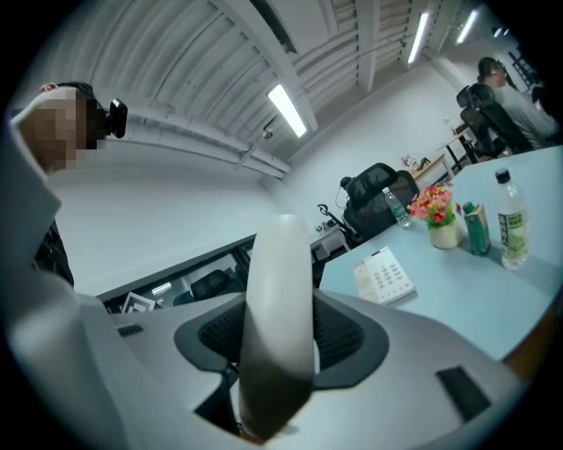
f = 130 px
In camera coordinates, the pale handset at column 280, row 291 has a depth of 8 cm.
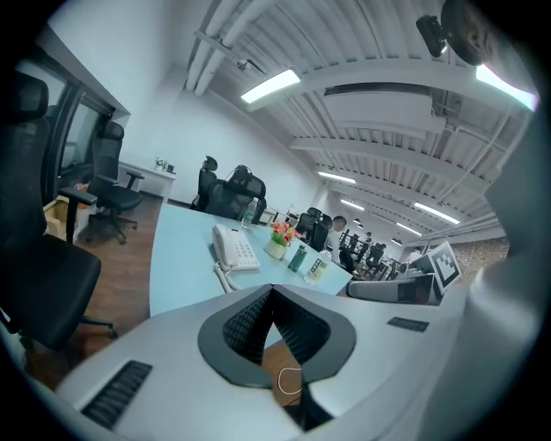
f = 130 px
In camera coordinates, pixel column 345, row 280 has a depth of 82 cm.
